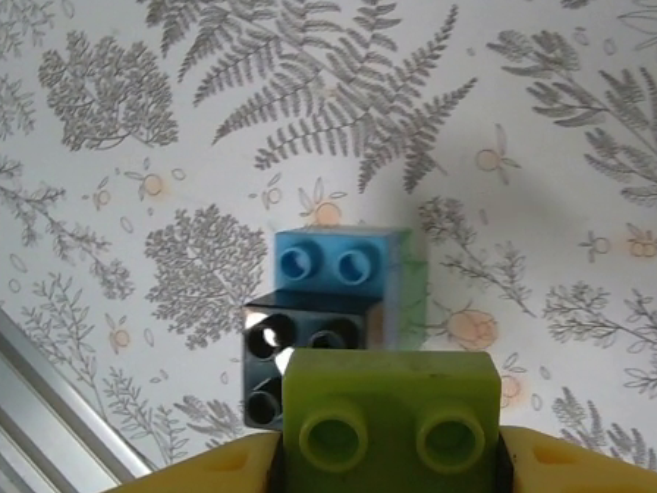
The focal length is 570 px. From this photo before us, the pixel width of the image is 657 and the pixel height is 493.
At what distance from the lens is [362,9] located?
0.221m

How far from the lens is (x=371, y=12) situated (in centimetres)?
22.0

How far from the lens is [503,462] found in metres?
0.077

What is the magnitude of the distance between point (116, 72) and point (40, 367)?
5.69 inches

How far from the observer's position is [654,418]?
0.201m

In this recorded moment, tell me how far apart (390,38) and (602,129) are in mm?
86

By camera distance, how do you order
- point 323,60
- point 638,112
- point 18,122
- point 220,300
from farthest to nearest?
point 18,122 → point 220,300 → point 323,60 → point 638,112

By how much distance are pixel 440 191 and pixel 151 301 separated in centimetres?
13.8

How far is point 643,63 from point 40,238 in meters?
0.268

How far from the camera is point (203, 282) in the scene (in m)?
0.255

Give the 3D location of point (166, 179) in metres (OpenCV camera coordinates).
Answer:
(-0.070, -0.029, 0.256)

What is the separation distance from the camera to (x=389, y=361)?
0.285ft

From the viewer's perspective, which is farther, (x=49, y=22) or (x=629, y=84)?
(x=49, y=22)

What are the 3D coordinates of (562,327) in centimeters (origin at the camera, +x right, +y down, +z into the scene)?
(8.8, 3.1, 20.8)

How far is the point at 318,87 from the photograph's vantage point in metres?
0.230

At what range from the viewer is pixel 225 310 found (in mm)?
253

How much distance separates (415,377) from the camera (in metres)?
0.082

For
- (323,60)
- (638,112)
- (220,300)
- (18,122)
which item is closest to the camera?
(638,112)

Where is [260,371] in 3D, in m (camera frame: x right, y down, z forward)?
(-0.017, 0.031, 0.146)

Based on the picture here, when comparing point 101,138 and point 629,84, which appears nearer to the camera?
point 629,84

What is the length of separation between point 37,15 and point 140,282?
0.130m

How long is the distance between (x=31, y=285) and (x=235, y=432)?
121 millimetres

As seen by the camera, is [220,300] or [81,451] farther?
[81,451]
